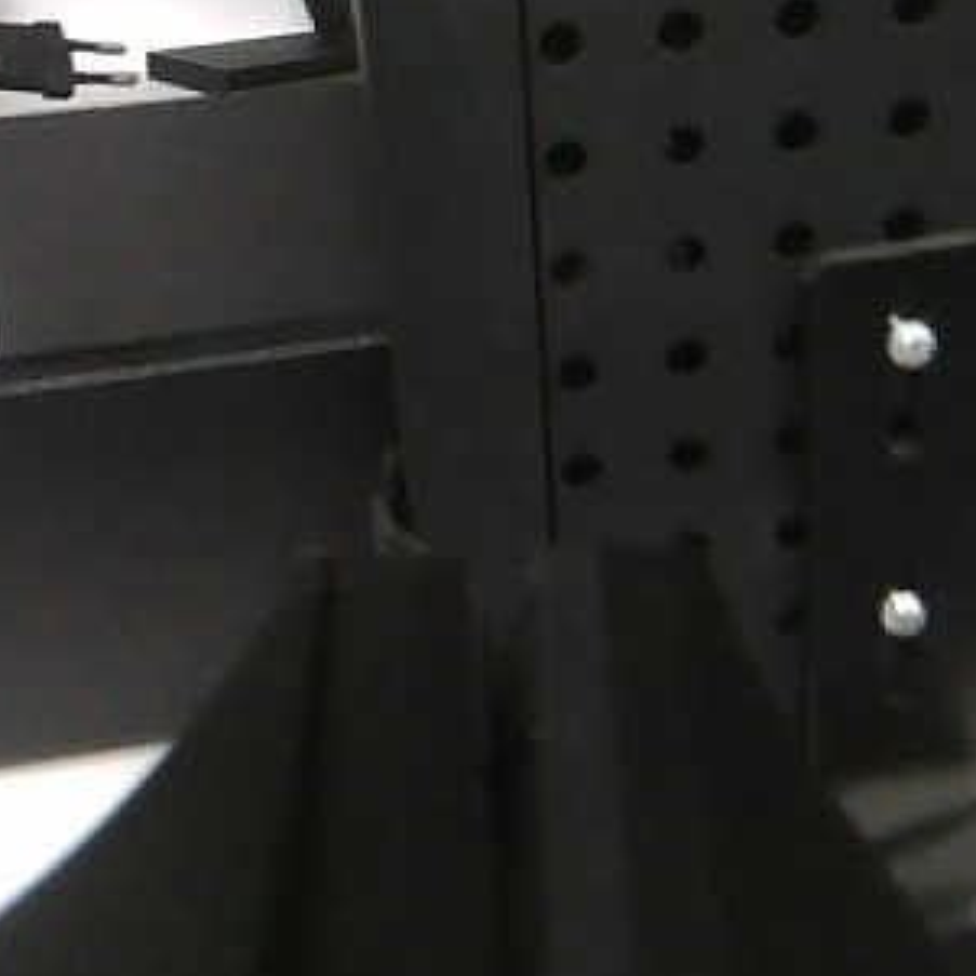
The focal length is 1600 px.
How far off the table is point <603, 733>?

0.136 m.

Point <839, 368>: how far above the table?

0.078 m.

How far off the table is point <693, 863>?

0.138 m.

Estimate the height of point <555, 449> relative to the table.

0.070 m.

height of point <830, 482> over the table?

0.059 m.

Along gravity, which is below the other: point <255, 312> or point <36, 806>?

Point <36, 806>.

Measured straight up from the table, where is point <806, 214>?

0.101 m.

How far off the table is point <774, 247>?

0.097 m.

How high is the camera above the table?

0.198 m.

